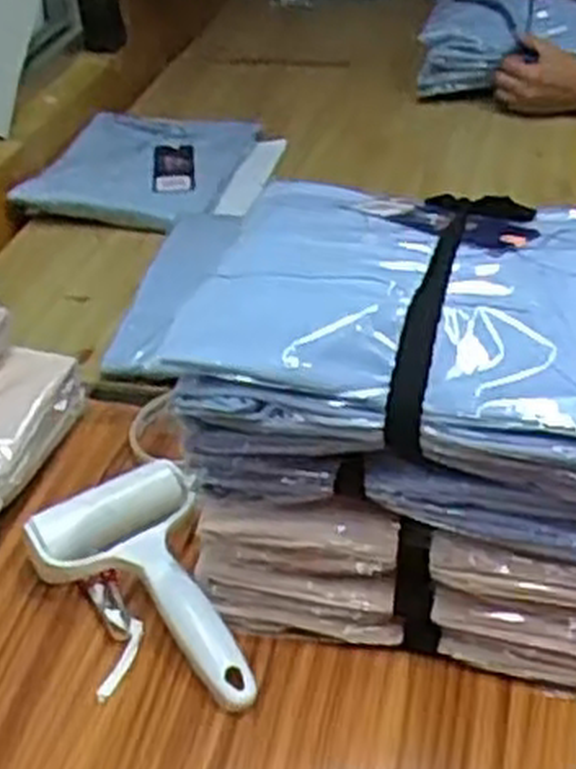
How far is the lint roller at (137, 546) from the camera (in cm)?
63.9
